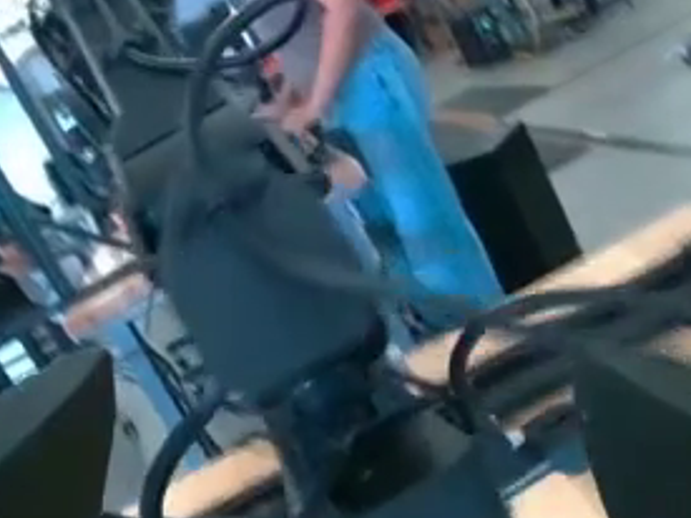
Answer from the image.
Which is nearer to us in this shot, the spot at pixel (184, 202) or the spot at pixel (609, 333)?
spot at pixel (184, 202)
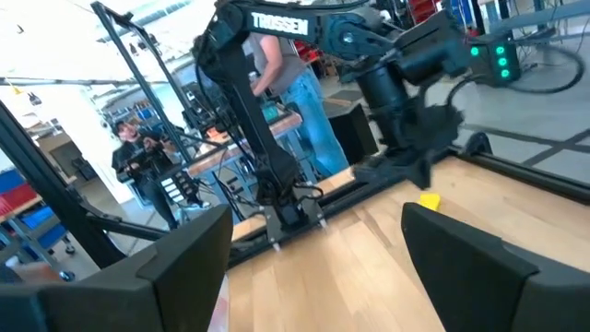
Which is nearer to us in this shot, the spot at pixel (532, 49) or the spot at pixel (61, 154)?
spot at pixel (532, 49)
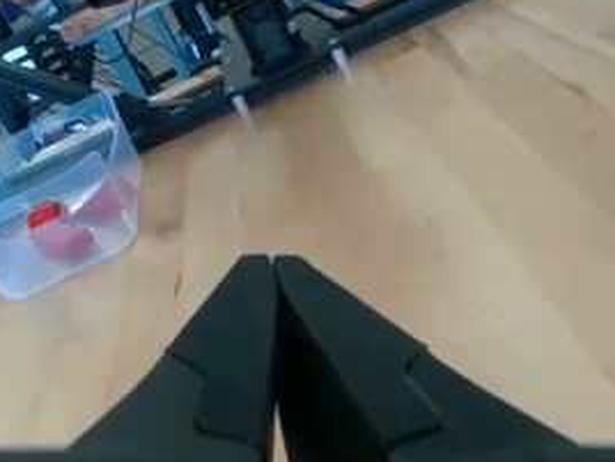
Which is nearer to us in this shot, the spot at pixel (466, 203) or the spot at pixel (409, 118)?
spot at pixel (466, 203)
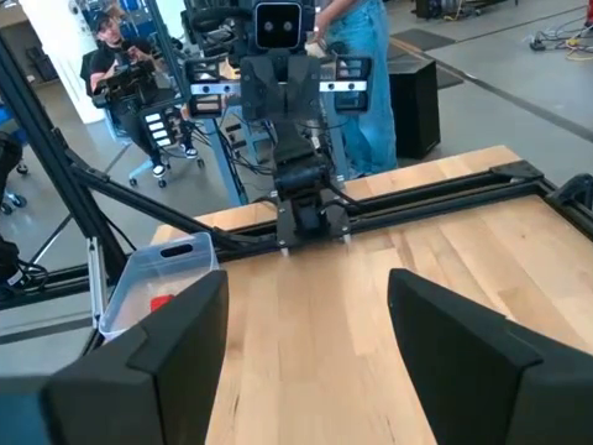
Which is nearer to us in this shot, the spot at pixel (475, 93) or the spot at pixel (9, 349)?
spot at pixel (9, 349)
